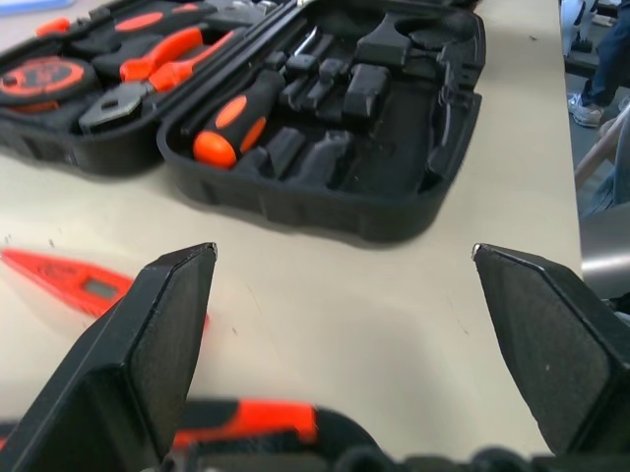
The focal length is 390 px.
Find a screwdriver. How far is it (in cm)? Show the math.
Pixel: (232, 130)
Edge pixels: (228, 102), (260, 134)
Size in pixels = √((260 - 228)² + (134 - 102)²) = 45 px
Physical size ≈ 2.4 cm
Distance = focal length · physical size / size in pixels = 390 · 2.4 / 45 = 20.8 cm
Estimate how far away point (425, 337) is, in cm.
13.3
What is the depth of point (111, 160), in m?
0.192
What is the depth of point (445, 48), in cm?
25.3
